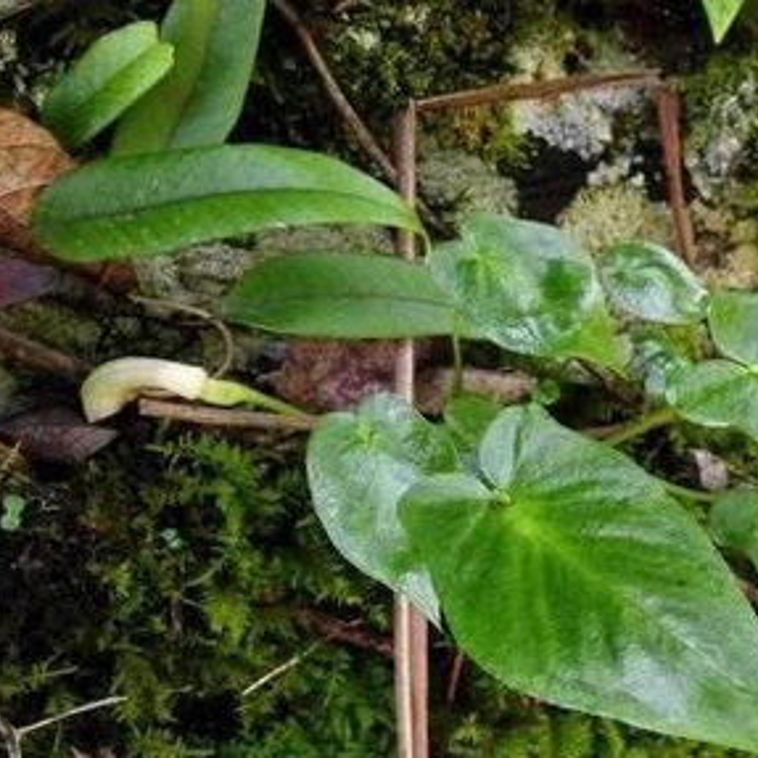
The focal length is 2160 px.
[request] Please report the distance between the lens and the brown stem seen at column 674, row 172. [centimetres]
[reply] Approx. 47.8 centimetres
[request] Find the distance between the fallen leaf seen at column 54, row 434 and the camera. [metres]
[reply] Approx. 0.424 metres
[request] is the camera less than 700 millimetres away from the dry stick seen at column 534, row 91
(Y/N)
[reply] Y
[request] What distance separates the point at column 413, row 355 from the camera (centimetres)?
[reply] Approx. 43.7 centimetres
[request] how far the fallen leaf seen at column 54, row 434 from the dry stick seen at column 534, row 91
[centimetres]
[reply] Approx. 12.7 centimetres
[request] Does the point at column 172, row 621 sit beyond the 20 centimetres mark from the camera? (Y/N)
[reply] Y
